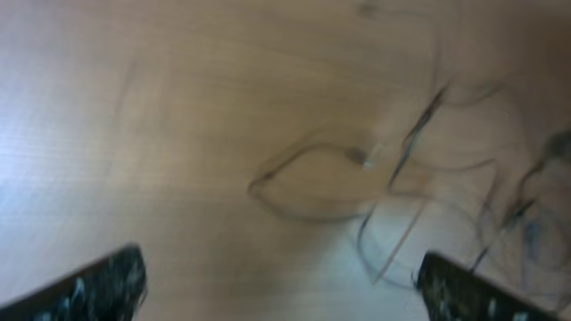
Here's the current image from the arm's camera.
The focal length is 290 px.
> Which is the more distant of the spot at pixel (56,234) and the spot at pixel (122,37)? Reply in plain English.
Of the two, the spot at pixel (56,234) and the spot at pixel (122,37), the farther is the spot at pixel (122,37).
> What depth does the camera see the spot at pixel (66,236) at? Reply in plain English.
In this image, the depth of the spot at pixel (66,236) is roughly 0.200 meters.
> At what distance from the camera does the spot at pixel (343,20) appear? Reply in plain English.
As far as I can tell, the spot at pixel (343,20) is 0.306 meters from the camera.
> Using depth, how far is the spot at pixel (170,38) from the spot at pixel (56,234)? Reply in plain English.
As the crow flies, the spot at pixel (170,38) to the spot at pixel (56,234) is 0.171 meters.
> What is the true 3D distance from the spot at pixel (66,236) to the spot at pixel (343,20)? Reply in plain English.
The distance separating the spot at pixel (66,236) and the spot at pixel (343,20) is roughly 0.313 meters.
> depth of the spot at pixel (137,76)
Reply in plain English.
Along the camera's viewing axis, the spot at pixel (137,76) is 0.229 meters out.
> What is the direct line distance between the spot at pixel (190,173) and the spot at pixel (137,76)? Reply in plain English.
The 3D distance between the spot at pixel (190,173) and the spot at pixel (137,76) comes to 0.088 meters.
